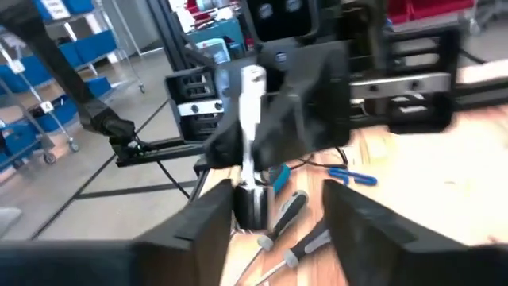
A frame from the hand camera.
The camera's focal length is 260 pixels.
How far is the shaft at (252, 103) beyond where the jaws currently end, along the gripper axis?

2 cm

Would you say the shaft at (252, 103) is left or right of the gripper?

left

